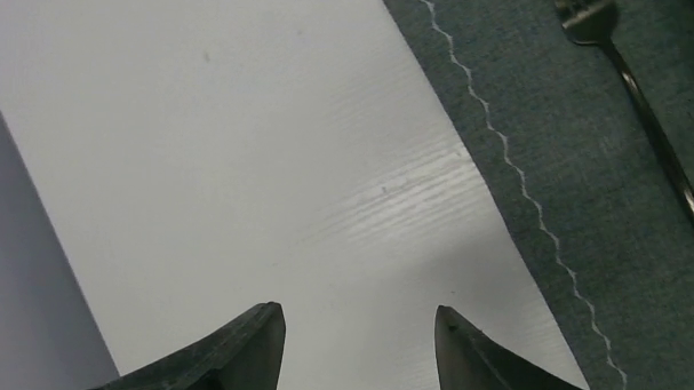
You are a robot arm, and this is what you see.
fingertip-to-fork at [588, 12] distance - 0.216 m.
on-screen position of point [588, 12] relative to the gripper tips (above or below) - Above.
